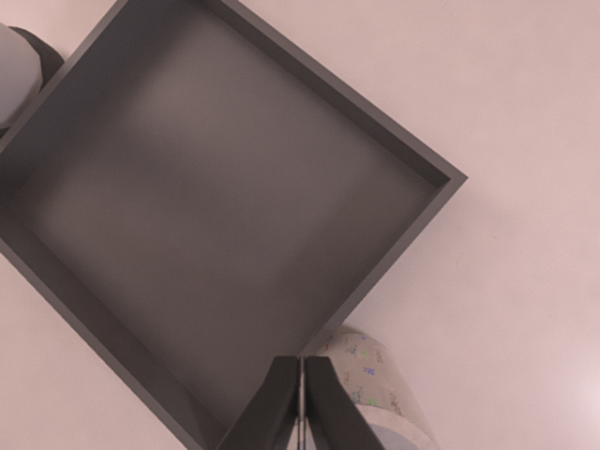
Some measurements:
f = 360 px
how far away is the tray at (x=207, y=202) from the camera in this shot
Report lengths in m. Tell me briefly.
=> Roughly 0.258 m from the viewpoint.
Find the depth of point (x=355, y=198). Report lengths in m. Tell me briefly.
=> It's about 0.245 m away.
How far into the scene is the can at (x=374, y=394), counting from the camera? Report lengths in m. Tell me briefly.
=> Somewhere near 0.135 m.
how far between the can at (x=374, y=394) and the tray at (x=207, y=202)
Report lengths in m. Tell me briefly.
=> My estimate is 0.174 m.
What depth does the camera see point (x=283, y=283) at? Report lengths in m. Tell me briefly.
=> Approximately 0.246 m.
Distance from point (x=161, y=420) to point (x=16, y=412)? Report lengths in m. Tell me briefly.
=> ~0.137 m
